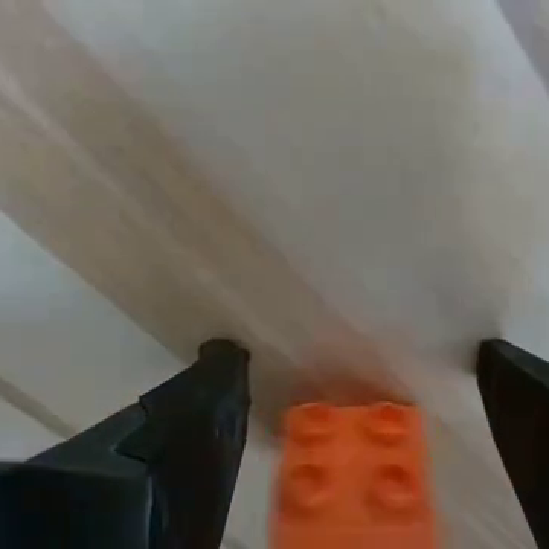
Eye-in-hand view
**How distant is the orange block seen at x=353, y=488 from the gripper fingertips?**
The gap is 27 millimetres.

